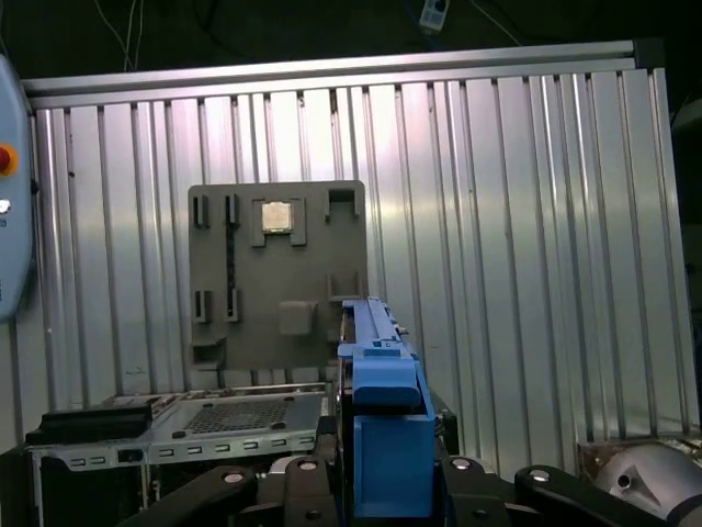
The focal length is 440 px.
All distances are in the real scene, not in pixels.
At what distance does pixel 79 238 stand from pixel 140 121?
0.520 feet

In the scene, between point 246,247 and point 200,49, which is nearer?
point 246,247

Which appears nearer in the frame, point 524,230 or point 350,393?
point 350,393

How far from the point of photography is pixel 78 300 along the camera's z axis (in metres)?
0.511

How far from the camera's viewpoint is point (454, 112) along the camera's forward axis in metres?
0.534

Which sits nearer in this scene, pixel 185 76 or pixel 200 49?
pixel 185 76

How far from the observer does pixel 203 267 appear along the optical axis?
1.664 ft

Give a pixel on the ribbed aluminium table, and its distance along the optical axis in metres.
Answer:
(527, 219), 0.533 metres

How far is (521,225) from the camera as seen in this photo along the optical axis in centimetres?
53.2

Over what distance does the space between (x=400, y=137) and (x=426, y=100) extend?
0.056m

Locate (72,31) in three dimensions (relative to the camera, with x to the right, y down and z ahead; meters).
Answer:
(-0.864, -0.744, 1.350)

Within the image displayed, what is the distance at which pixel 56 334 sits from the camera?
509mm

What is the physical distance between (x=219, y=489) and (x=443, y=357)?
44.8cm

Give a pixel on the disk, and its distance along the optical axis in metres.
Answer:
(383,416), 0.116 metres

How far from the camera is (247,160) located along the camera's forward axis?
1.718ft

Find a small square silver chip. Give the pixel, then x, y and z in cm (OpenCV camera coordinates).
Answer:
(276, 216), at (-8.2, -5.9, 50.2)

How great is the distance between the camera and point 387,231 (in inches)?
20.71

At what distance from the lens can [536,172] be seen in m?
0.536

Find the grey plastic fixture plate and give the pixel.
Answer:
(274, 295)

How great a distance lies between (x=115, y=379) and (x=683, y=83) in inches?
71.47

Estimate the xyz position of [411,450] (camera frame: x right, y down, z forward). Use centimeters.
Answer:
(1.7, 4.8, 11.4)
